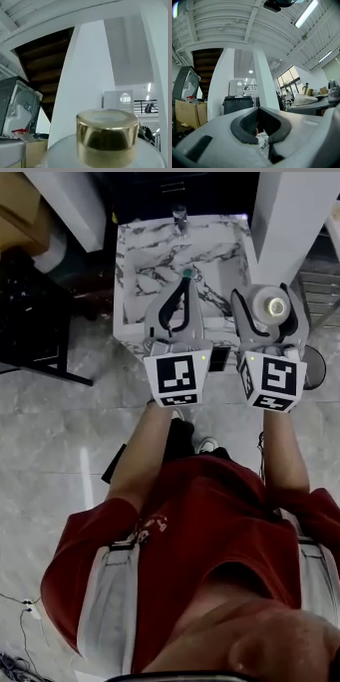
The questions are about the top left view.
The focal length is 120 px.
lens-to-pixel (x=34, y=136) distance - 1.38 m
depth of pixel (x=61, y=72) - 2.34 m
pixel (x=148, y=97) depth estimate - 6.10 m
